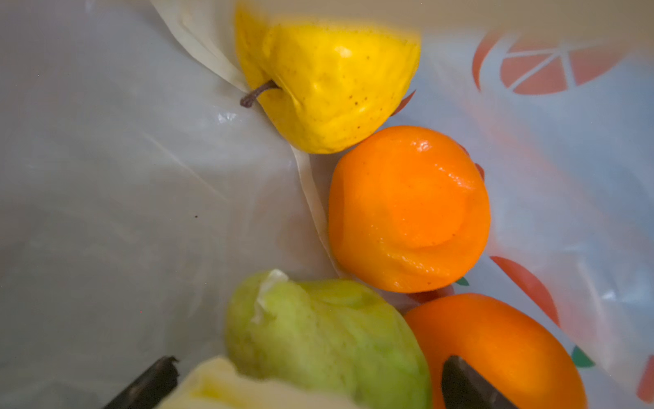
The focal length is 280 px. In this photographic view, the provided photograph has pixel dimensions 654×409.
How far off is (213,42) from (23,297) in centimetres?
13.2

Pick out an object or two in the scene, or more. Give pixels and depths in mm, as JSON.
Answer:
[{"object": "green fruit", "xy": [322, 341], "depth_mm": 69}, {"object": "yellow fruit", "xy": [331, 84], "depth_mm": 99}]

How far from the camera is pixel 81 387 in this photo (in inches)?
3.82

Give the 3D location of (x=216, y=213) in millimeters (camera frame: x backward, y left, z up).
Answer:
(-129, 53, -4)

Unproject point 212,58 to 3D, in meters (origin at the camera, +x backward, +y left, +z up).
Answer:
(-0.140, 0.059, 0.070)

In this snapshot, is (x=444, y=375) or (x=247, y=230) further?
(x=247, y=230)

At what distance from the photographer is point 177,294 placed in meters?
0.117

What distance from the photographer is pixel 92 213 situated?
10.8cm

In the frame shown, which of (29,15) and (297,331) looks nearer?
(297,331)

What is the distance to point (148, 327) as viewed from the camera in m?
0.110

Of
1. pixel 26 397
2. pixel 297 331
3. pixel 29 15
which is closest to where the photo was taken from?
pixel 297 331

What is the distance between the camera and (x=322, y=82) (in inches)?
3.88

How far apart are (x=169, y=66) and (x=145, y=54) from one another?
11mm

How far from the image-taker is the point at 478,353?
0.110m

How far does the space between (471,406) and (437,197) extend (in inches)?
2.84

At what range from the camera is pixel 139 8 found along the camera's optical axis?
13.1 centimetres

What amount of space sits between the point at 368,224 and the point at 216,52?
0.113 m

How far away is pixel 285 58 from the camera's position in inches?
3.84
